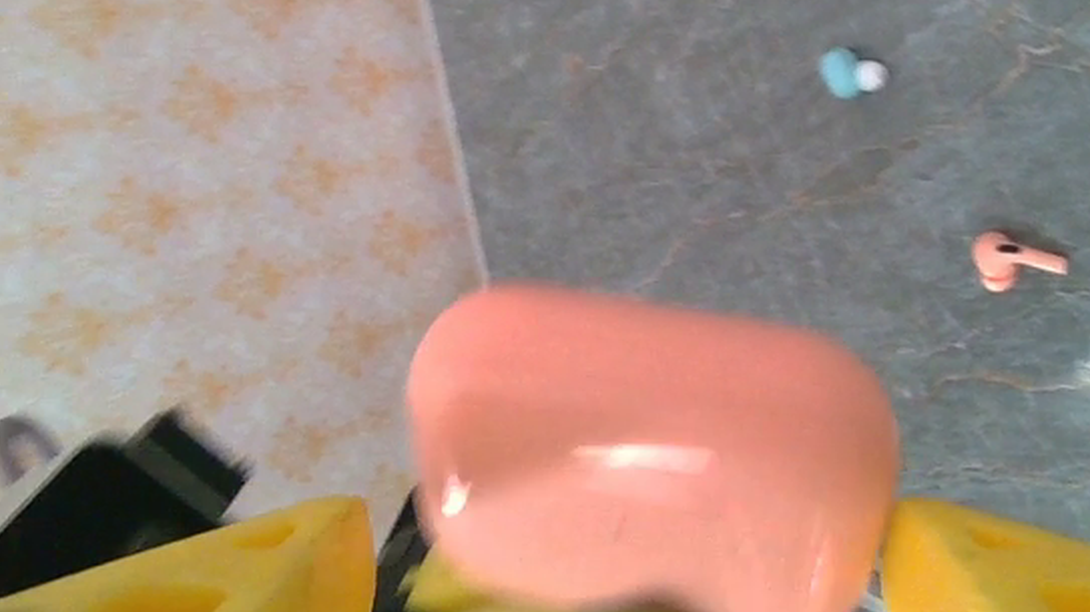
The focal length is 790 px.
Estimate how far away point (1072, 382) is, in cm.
29.7
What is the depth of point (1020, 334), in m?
0.308
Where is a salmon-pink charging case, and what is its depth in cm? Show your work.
Pixel: (621, 450)
Edges: (408, 409), (886, 515)
Size in pixels = sqrt((886 - 408)^2 + (515 - 409)^2) = 490 px
Actual size: about 5.7 cm
Depth = focal length * actual size / size in pixels = 790 * 5.7 / 490 = 9.2 cm
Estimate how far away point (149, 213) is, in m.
0.570
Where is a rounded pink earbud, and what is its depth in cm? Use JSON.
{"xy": [1000, 255], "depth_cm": 29.1}
